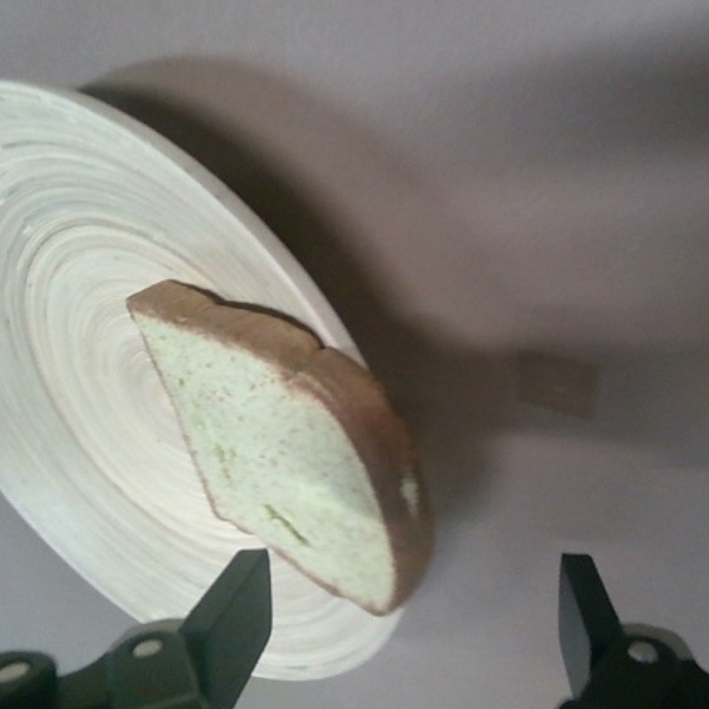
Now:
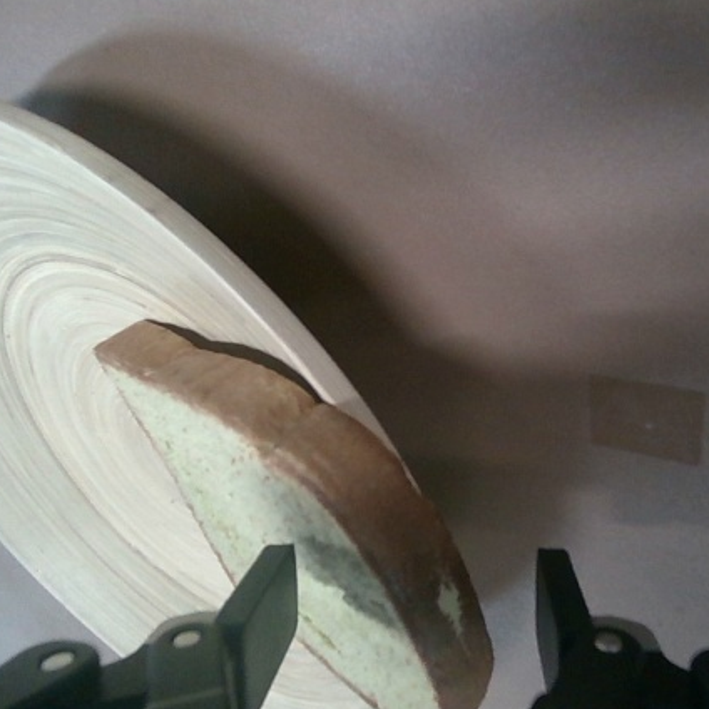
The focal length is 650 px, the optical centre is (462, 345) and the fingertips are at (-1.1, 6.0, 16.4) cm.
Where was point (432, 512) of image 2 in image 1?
[402, 426]
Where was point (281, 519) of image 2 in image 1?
[287, 431]
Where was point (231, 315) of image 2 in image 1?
[255, 279]
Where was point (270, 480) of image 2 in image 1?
[286, 399]
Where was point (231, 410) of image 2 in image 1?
[261, 346]
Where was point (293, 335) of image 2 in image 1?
[311, 295]
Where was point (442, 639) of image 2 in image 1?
[403, 516]
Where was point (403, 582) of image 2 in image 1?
[381, 471]
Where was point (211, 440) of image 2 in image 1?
[235, 371]
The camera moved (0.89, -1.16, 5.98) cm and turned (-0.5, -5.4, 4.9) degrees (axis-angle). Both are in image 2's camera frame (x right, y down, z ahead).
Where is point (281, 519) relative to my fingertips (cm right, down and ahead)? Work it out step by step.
Same point in image 1: (287, 431)
Lens distortion: small
Without the rotation = (287, 431) rotated by (0.5, 5.4, -4.9) degrees = (359, 435)
Parallax in y = 435 - 519 = -84 px
Pixels from centre = 435 - 345 = 90 px
Depth = (focal length * move down - pixels from centre * move ahead) / parallax = (650 * (-1.16) - 90 * 5.98) / (-84) = (-754 - 538.2) / (-84) = -1292.2 / (-84) = 15.4 cm
Right of the camera = (x - centre x) * depth / focal length = (281 - 462) * 15.4 / 650 = -4.3 cm
Down from the camera = (y - centre y) * depth / focal length = (519 - 345) * 15.4 / 650 = 4.1 cm
From the fingertips = (right, down, depth) - fingertips = (-4.3, 4.1, 15.4) - (-1.1, 6.0, 16.4) = (-3.2, -1.9, -1.0) cm
Would the fingertips close on that exact spot? no
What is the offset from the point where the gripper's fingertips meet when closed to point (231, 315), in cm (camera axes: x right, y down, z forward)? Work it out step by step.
Same point in image 1: (255, 279)
Lens distortion: small
Without the rotation = (255, 279) rotated by (0.5, 5.4, -4.9) degrees = (316, 290)
Parallax in x = 316 - 231 = 85 px
Pixels from centre = 316 - 462 = -146 px
Depth = (focal length * move right - pixels from centre * move ahead) / parallax = (650 * 0.89 - (-146) * 5.98) / 85 = (578.5 - (-873.08)) / 85 = 1451.58 / 85 = 17.1 cm
Right of the camera = (x - centre x) * depth / focal length = (231 - 462) * 17.1 / 650 = -6.1 cm
Down from the camera = (y - centre y) * depth / focal length = (315 - 345) * 17.1 / 650 = -0.8 cm
From the fingertips = (right, down, depth) - fingertips = (-6.1, -0.8, 17.1) - (-1.1, 6.0, 16.4) = (-5.0, -6.8, 0.7) cm
Would the fingertips close on that exact spot? no
